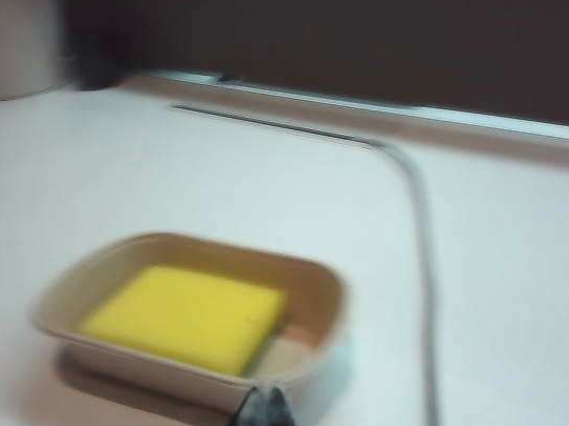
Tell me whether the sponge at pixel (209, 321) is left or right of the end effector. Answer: left
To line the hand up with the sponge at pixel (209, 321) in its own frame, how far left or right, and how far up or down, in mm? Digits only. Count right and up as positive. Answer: [-53, -126]
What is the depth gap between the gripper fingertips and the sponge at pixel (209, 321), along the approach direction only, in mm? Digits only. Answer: 148
